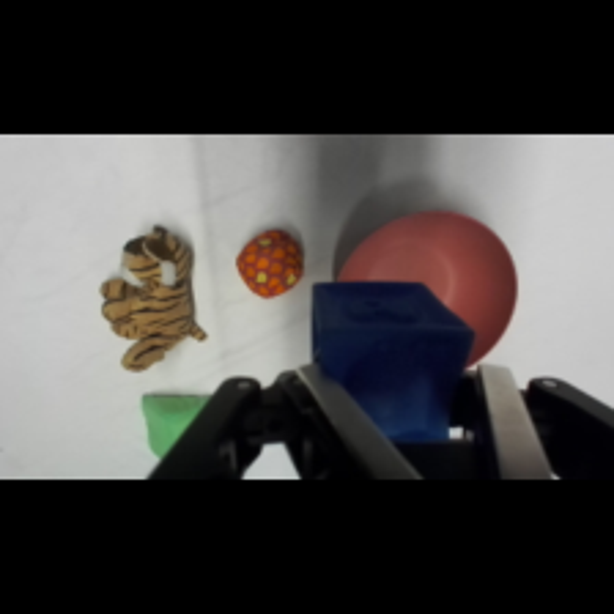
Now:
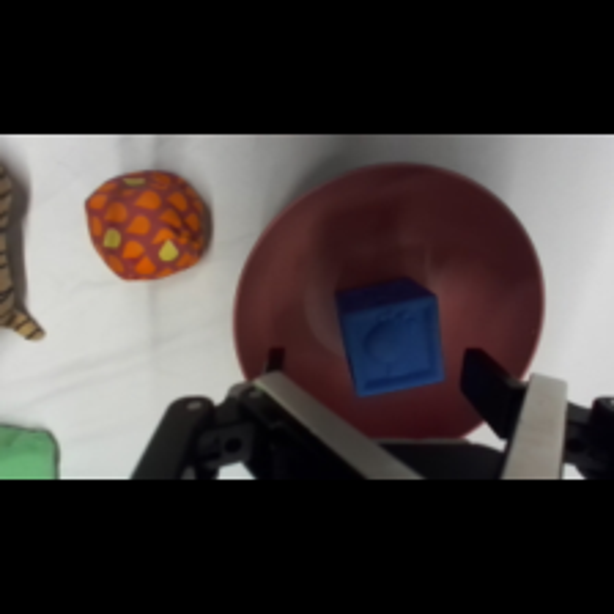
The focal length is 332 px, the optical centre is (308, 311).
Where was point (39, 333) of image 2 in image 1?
[205, 336]
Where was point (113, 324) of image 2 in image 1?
[248, 324]
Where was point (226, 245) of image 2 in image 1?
[313, 265]
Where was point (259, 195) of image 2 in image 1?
[330, 232]
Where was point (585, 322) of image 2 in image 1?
[560, 279]
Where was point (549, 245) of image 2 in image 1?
[526, 232]
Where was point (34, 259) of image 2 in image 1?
[199, 291]
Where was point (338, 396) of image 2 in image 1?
hidden
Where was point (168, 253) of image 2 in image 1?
[292, 280]
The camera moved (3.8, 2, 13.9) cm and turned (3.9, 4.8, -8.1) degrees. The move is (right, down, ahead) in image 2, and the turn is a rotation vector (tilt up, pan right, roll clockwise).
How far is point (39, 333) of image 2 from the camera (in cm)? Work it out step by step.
Same point in image 1: (205, 336)
Lens distortion: small
Without the rotation = (205, 336) rotated by (-3.9, -4.8, 8.1) degrees = (169, 343)
Parallax in x = 169 - 39 = 130 px
Pixels from centre = 169 - 308 = -139 px
Depth = (focal length * move right - pixels from centre * move ahead) / parallax = (332 * 3.8 - (-139) * 13.9) / 130 = (1261.6 - (-1932.1)) / 130 = 3193.7 / 130 = 24.6 cm
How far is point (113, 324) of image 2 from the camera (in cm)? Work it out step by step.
Same point in image 1: (248, 324)
Lens distortion: small
Without the rotation = (248, 324) rotated by (-3.9, -4.8, 8.1) degrees = (216, 336)
Parallax in x = 216 - 113 = 103 px
Pixels from centre = 216 - 308 = -92 px
Depth = (focal length * move right - pixels from centre * move ahead) / parallax = (332 * 3.8 - (-92) * 13.9) / 103 = (1261.6 - (-1278.8)) / 103 = 2540.4 / 103 = 24.7 cm
